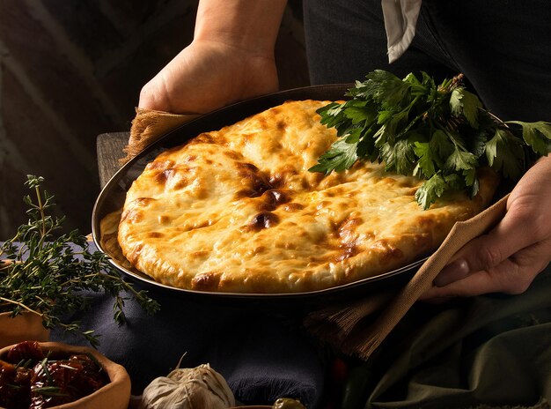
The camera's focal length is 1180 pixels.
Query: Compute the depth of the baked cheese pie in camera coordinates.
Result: Approximately 32.1 inches
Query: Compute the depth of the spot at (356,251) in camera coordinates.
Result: Approximately 29.7 inches
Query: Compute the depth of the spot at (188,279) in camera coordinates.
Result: Approximately 29.7 inches
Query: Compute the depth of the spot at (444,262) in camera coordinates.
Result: Approximately 29.0 inches
